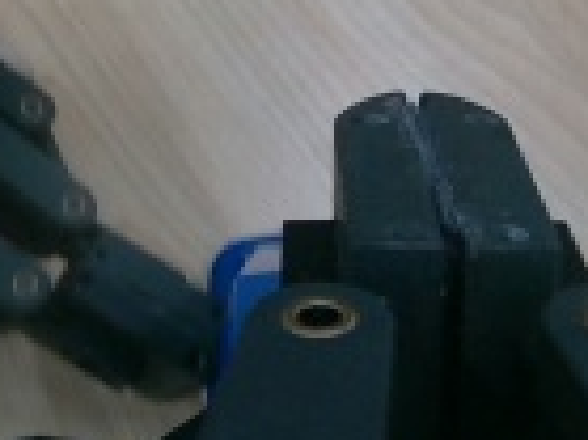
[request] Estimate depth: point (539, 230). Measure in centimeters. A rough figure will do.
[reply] Its depth is about 8 centimetres.
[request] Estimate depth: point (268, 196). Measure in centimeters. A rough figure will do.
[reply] Its depth is about 24 centimetres.
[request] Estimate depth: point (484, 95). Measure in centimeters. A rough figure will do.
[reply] Its depth is about 26 centimetres.
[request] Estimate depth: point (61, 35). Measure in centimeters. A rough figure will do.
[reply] Its depth is about 28 centimetres.
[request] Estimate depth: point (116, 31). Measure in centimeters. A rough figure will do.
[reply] Its depth is about 28 centimetres.
